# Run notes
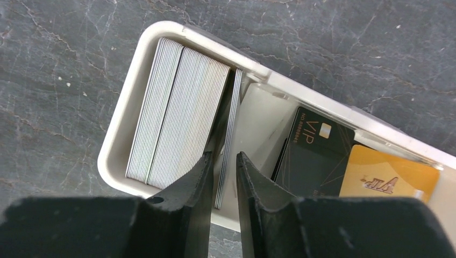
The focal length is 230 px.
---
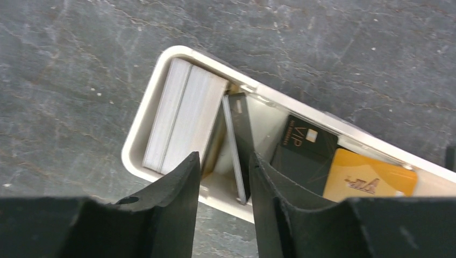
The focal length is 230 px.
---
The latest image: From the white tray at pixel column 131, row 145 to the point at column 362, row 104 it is 21.4 centimeters.
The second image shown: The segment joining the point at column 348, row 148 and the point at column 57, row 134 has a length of 28.3 centimeters.
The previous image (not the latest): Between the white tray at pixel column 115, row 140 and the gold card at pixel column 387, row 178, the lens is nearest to the white tray.
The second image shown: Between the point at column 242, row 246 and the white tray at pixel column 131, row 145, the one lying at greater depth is the point at column 242, row 246.
